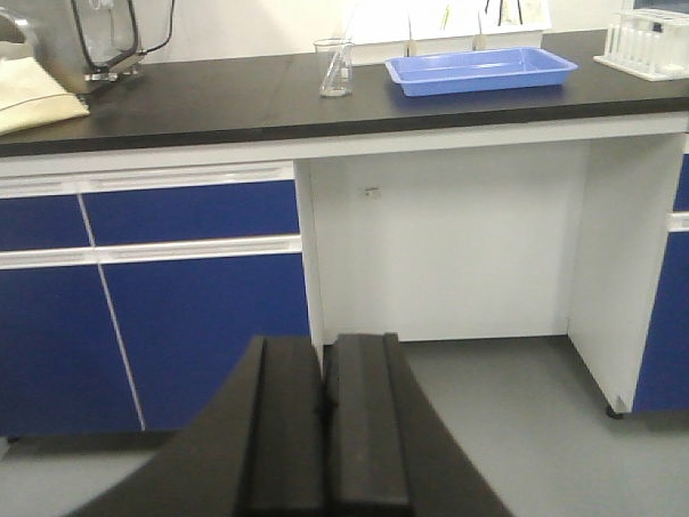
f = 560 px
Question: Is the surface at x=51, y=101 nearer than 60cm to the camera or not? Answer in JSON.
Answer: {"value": false}

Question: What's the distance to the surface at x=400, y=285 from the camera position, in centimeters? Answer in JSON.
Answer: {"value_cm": 149.2}

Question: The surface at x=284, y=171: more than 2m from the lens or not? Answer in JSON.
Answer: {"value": false}

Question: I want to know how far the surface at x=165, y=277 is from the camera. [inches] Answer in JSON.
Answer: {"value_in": 42.0}

